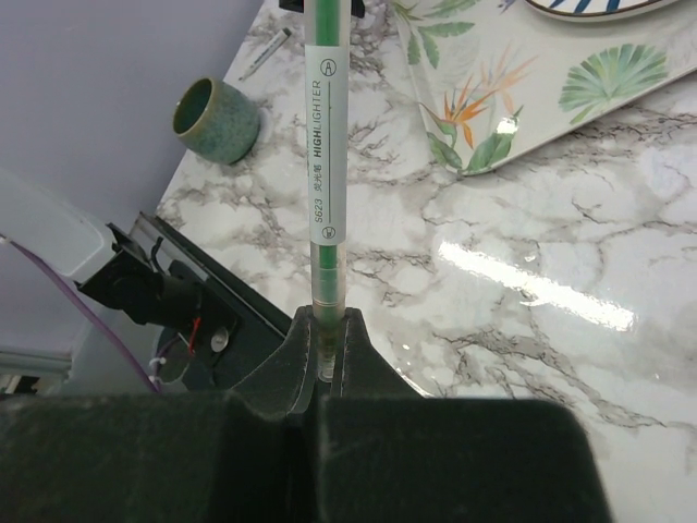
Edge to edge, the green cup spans 121 millimetres.
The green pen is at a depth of 89 millimetres.
